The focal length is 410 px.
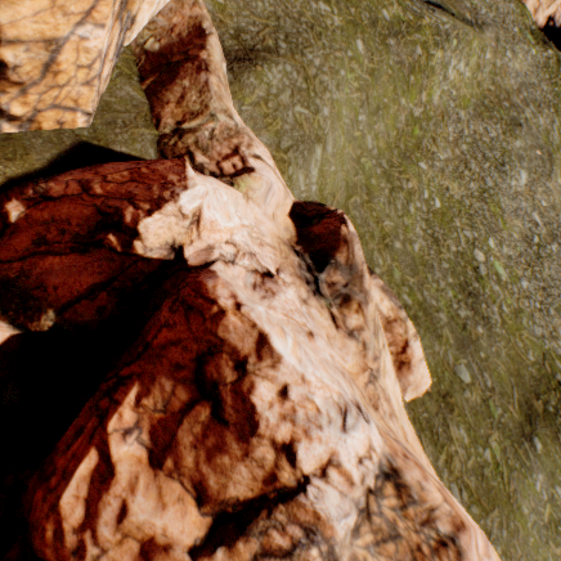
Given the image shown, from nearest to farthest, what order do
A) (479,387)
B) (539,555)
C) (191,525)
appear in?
1. (191,525)
2. (539,555)
3. (479,387)

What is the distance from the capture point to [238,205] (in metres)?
16.5

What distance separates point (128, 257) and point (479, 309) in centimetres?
2910

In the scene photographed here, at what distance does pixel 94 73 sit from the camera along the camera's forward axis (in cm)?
1341

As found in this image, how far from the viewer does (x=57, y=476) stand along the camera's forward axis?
9.26 m

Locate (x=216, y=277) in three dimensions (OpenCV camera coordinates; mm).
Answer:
(-1744, -136, 10952)

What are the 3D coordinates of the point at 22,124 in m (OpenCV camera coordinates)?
(-9.43, -5.70, 13.48)

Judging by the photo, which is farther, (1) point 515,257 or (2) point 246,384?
(1) point 515,257

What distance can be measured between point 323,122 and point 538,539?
25740mm

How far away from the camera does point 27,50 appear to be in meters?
10.8

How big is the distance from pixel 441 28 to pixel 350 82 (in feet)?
63.4

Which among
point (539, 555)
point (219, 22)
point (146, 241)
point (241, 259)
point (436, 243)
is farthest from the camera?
point (436, 243)

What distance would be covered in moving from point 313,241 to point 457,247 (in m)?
19.5

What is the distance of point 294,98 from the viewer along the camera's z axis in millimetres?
23250

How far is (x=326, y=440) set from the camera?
1075cm

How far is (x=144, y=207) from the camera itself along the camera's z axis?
12330 mm

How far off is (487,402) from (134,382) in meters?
24.7

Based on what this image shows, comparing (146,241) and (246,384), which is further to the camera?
(146,241)

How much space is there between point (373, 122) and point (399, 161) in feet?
14.2

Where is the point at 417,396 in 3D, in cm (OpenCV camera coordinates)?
(725, 609, 2438)

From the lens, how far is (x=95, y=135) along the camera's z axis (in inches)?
619

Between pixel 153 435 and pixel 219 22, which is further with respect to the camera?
pixel 219 22

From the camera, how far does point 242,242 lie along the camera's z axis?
15748 mm
